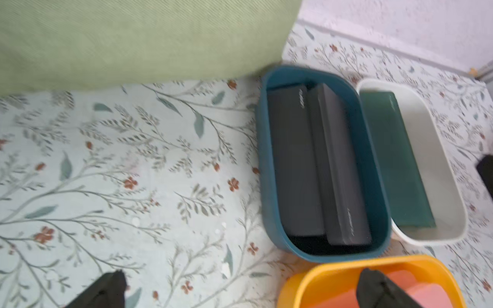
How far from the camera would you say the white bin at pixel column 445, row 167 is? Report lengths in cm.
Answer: about 40.7 cm
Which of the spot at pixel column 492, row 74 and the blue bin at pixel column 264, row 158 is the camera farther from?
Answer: the spot at pixel column 492, row 74
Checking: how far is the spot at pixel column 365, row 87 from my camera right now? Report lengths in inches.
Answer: about 16.3 in
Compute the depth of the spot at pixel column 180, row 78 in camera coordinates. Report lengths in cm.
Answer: about 33.9 cm
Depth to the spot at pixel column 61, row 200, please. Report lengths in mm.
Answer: about 276 mm
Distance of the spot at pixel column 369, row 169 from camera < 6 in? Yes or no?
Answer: no
